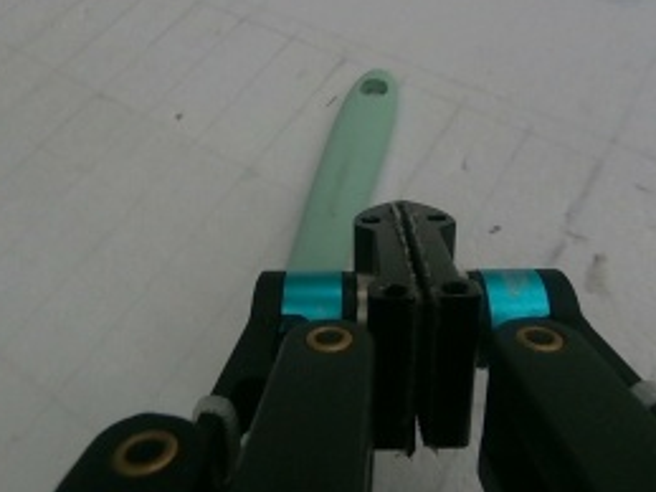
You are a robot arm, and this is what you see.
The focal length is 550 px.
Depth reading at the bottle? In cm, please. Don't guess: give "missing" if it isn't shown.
missing
